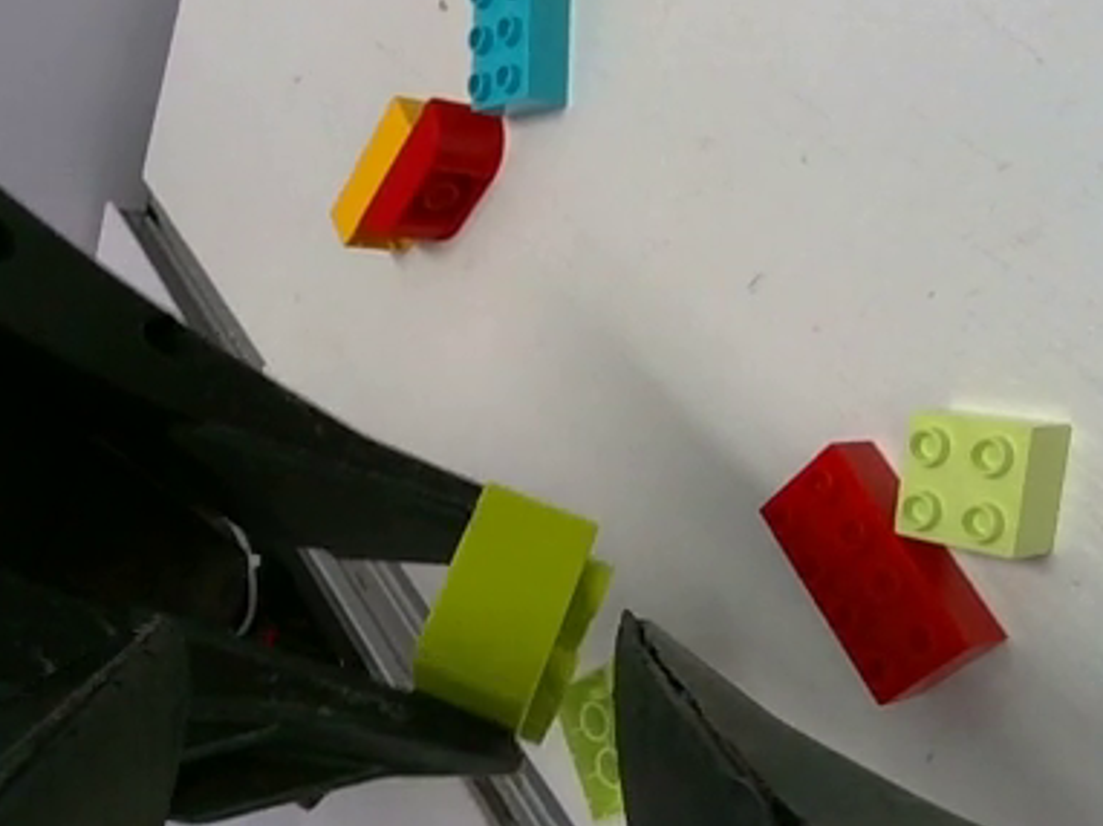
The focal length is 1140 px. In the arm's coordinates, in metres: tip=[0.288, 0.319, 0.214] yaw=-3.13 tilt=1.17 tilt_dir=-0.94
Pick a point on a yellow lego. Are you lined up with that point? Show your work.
Yellow lego: at (983, 475)
Where the gripper would land if lowered straight down: (1097, 566)
Gap right in the picture ≈ -0.017 m
Gap up in the picture ≈ 0.021 m
Picture right, in the arm's axes = (cos(yaw), sin(yaw)) = (cos(-3.13), sin(-3.13)) = (-1.000, -0.012)
Picture up, in the arm's axes = (-sin(yaw), cos(yaw)) = (0.012, -1.000)
Move = gap right × picture right + gap up × picture up = -0.017 × (-1.000, -0.012) + 0.021 × (0.012, -1.000) = (0.017, -0.021) m
Target = tip + move = (0.288, 0.319) + (0.017, -0.021) = (0.305, 0.298) m
Distance to move = √(0.017² + (-0.021)²) = 0.027 m
Lined up (within 0.02 m)? 0.027 ≥ 0.02, so no
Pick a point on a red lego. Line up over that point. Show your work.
Red lego: at (899, 605)
Where the gripper would land if lowered straight down: (1097, 566)
Gap right in the picture ≈ -0.039 m
Gap up in the picture ≈ -0.012 m
Picture right, in the arm's axes = (cos(yaw), sin(yaw)) = (cos(-3.13), sin(-3.13)) = (-1.000, -0.012)
Picture up, in the arm's axes = (-sin(yaw), cos(yaw)) = (0.012, -1.000)
Move = gap right × picture right + gap up × picture up = -0.039 × (-1.000, -0.012) + (-0.012) × (0.012, -1.000) = (0.039, 0.012) m
Target = tip + move = (0.288, 0.319) + (0.039, 0.012) = (0.327, 0.331) m
Distance to move = √(0.039² + 0.012²) = 0.041 m
Lined up before the move (within 0.02 m)? 0.041 ≥ 0.02, so no
